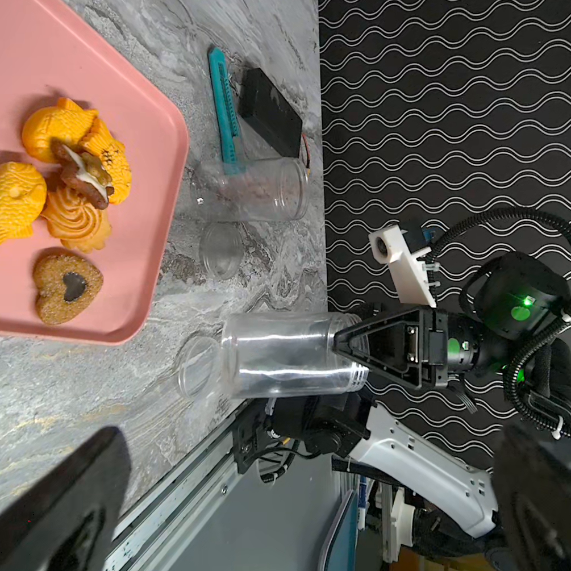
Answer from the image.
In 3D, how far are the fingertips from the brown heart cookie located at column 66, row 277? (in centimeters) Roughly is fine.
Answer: Approximately 26 cm.
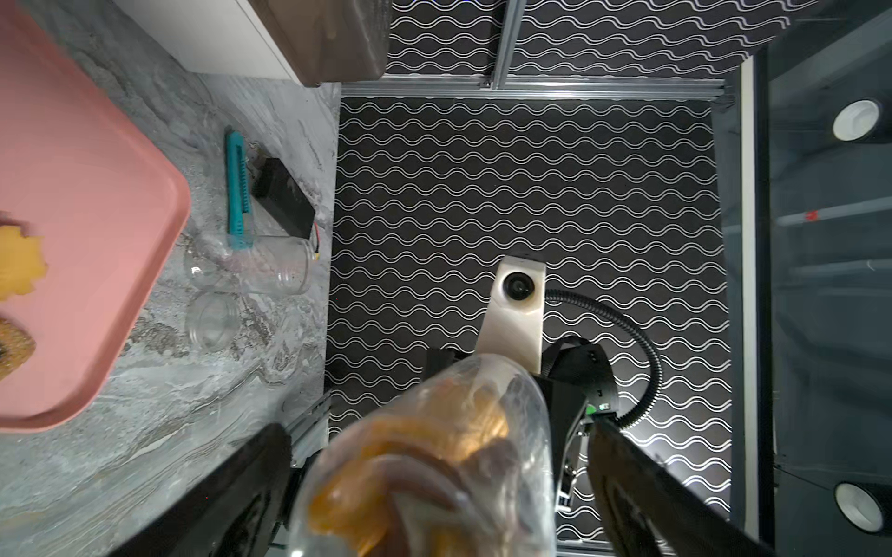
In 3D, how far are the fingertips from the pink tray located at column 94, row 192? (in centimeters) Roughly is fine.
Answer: Approximately 33 cm.
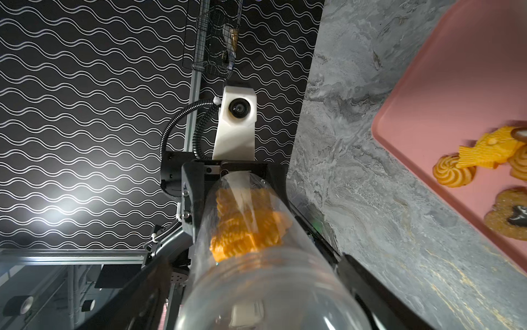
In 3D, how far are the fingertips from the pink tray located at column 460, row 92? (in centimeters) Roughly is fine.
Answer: Approximately 35 cm.
